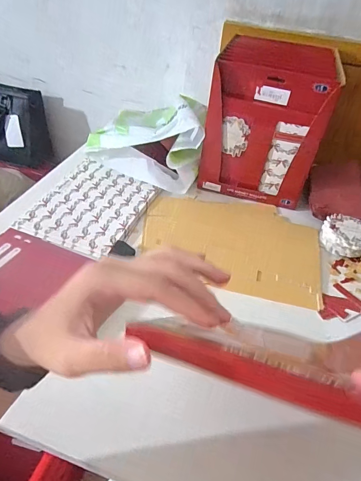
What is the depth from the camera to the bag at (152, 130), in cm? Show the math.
Edges: (85, 144), (202, 144)
Physical span across the view ≈ 25.1 cm
Apparent span = 202 - 85 = 117 px
Focal length ≈ 350 px
Distance from the camera = focal length × physical span / apparent span = 350 × 25.1 / 117 = 75.1 cm
